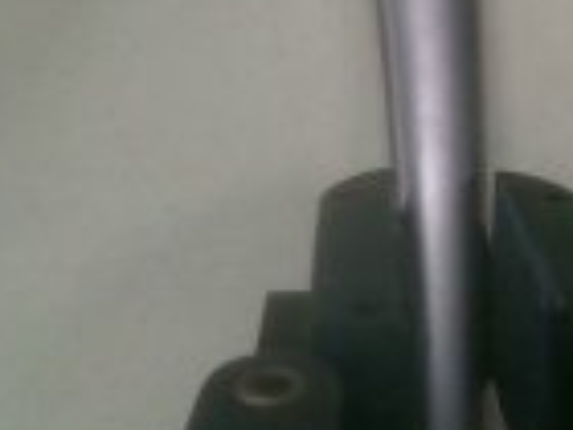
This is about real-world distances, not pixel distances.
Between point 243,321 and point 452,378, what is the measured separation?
3.4cm

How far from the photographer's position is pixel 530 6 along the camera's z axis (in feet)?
0.399

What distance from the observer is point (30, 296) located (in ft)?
0.395

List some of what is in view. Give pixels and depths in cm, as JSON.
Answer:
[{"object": "metal utensil handle", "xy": [415, 10], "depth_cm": 10.1}]

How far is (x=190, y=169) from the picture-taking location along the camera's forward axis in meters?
0.121

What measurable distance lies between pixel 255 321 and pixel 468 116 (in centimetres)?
4.0

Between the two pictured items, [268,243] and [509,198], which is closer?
[509,198]

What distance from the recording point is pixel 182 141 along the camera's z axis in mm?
122

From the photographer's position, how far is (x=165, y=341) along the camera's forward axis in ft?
0.388

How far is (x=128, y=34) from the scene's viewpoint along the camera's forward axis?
0.125 m

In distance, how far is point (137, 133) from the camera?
12.3 centimetres

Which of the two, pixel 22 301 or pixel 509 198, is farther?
pixel 22 301

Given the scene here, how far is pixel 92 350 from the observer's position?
11.9cm

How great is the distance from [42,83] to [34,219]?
0.74 inches

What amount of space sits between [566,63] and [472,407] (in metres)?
0.053

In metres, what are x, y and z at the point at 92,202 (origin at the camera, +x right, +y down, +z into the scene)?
(-0.026, -0.002, 0.122)

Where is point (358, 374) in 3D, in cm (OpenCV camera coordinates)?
(0.6, 1.4, 7.6)

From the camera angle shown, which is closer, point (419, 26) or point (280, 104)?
point (419, 26)
